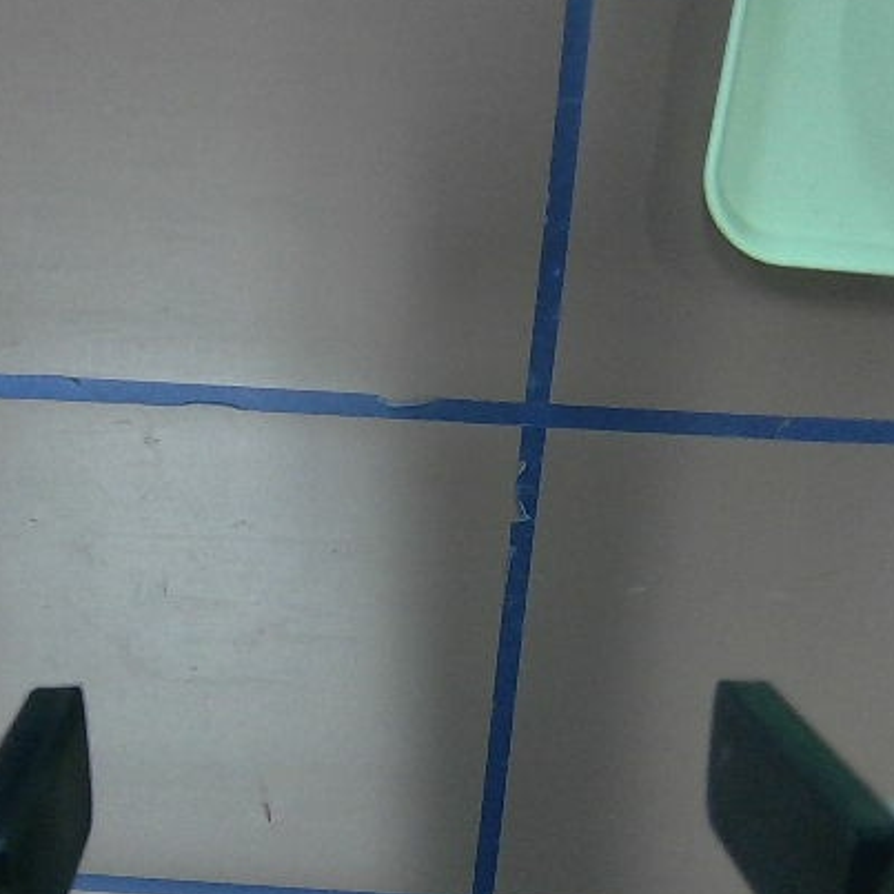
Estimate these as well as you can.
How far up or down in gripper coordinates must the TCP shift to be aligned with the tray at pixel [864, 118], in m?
Up by 0.117 m
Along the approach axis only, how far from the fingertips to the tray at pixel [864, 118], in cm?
26.3 cm
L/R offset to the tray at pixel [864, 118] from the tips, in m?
Right by 0.186 m
